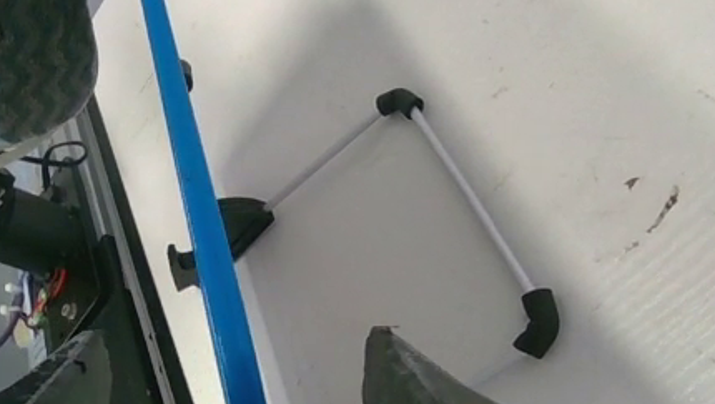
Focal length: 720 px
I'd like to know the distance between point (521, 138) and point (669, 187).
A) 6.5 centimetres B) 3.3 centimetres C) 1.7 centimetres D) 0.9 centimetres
A
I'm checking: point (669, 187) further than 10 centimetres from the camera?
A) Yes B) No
A
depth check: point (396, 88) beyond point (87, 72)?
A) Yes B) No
A
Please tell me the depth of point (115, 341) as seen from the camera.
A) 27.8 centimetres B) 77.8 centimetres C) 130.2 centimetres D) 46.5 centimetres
D
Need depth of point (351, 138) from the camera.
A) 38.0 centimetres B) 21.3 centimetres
A
